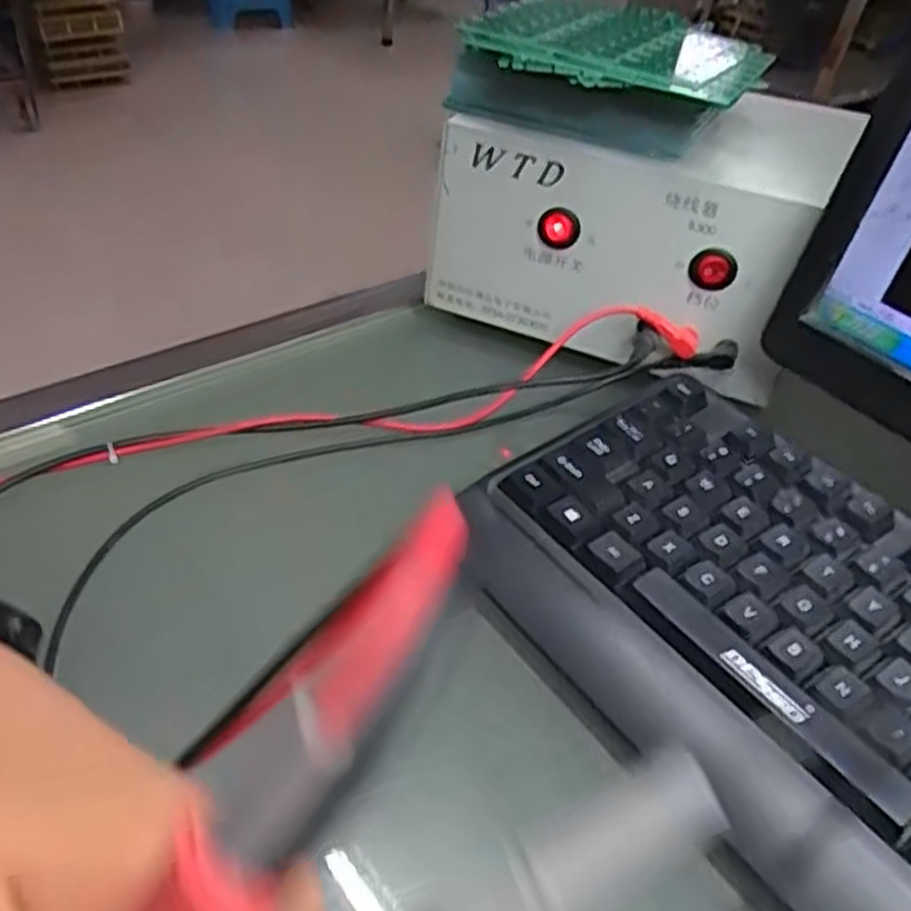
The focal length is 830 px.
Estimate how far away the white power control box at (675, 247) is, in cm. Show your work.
Opposite edges: (440, 144), (857, 141)
Actual size ≈ 24.0 cm
Apparent size = √((857 − 440)² + (144 − 141)²) = 417 px
Depth = focal length × actual size / apparent size = 830 × 24.0 / 417 = 47.8 cm
